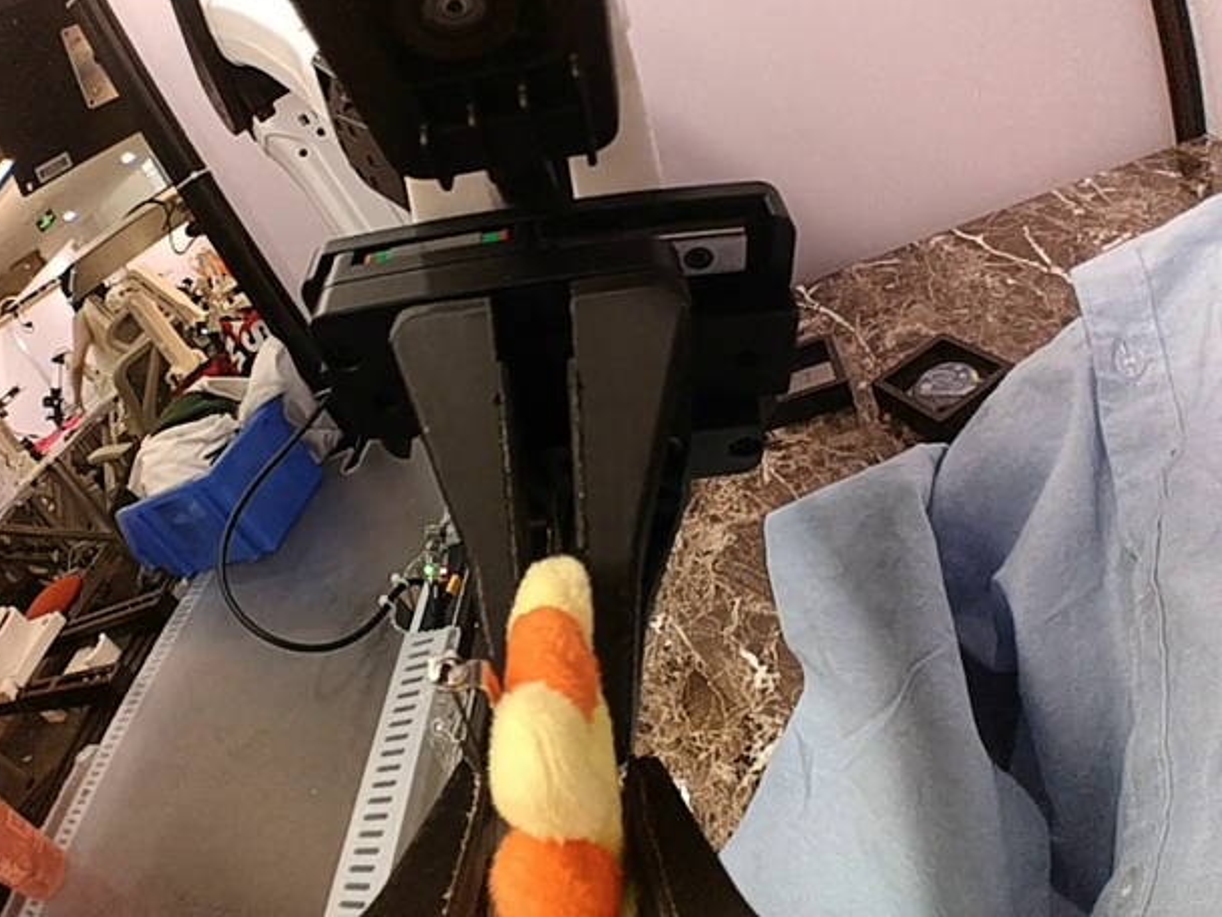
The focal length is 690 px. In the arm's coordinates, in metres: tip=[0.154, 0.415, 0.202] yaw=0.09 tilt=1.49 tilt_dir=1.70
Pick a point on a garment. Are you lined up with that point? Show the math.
Garment: at (1046, 545)
Spot straight below the gripper: below the image
Error right in the image ~ 0.127 m
Error up in the image ~ 0.082 m
Image right, in the arm's axes = (cos(yaw), sin(yaw)) = (cos(0.09), sin(0.09)) = (0.996, 0.090)
Image up, in the arm's axes = (-sin(yaw), cos(yaw)) = (-0.090, 0.996)
Move = error right * image right + error up * image up = 0.127 * (0.996, 0.090) + 0.082 * (-0.090, 0.996) = (0.119, 0.093) m
New position = tip + move = (0.154, 0.415) + (0.119, 0.093) = (0.273, 0.508) m
Length of the move = sqrt(0.119**2 + 0.093**2) = 0.151 m
Lined up (within 0.02 m)? 0.151 >= 0.02, so no
